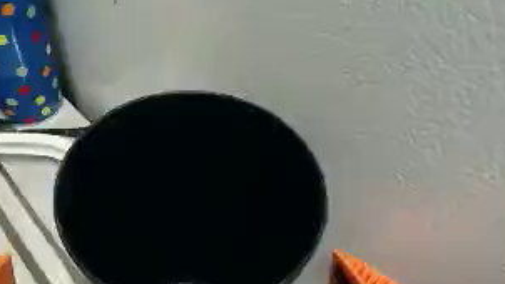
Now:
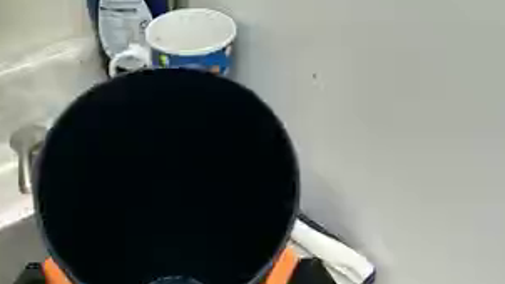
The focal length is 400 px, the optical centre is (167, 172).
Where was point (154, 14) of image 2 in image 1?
out of view
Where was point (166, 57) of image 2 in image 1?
out of view
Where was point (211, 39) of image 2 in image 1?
out of view
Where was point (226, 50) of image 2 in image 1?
out of view
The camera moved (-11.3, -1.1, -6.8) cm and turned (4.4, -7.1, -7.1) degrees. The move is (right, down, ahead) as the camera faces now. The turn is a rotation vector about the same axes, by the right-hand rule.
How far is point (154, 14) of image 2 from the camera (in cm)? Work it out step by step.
Same point in image 1: out of view, so can't triangulate
Estimated depth ≈ 42.1 cm
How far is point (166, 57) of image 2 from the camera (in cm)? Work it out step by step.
Same point in image 1: out of view, so can't triangulate
Estimated depth ≈ 37.3 cm
